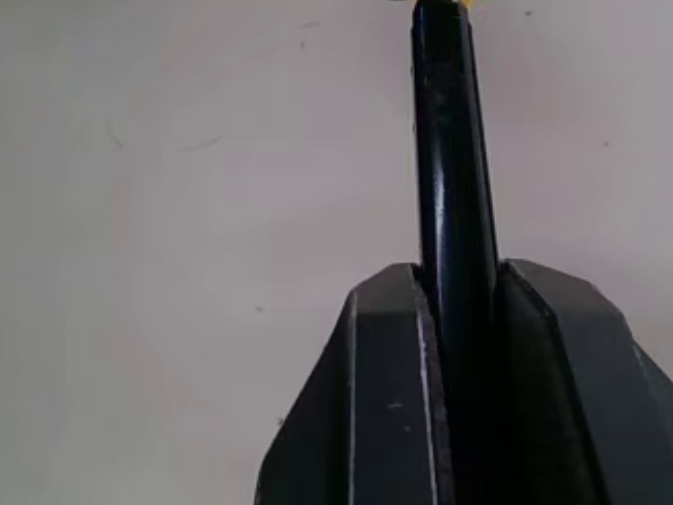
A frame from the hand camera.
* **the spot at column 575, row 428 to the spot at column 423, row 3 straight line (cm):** 7.5
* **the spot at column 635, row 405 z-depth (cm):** 6.5
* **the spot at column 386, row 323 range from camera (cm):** 7.6
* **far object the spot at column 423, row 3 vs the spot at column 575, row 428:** spot at column 423, row 3
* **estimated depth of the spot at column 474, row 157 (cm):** 10.3
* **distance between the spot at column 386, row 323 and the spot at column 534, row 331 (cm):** 1.4
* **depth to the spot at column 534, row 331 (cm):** 7.5
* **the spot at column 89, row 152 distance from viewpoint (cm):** 22.8
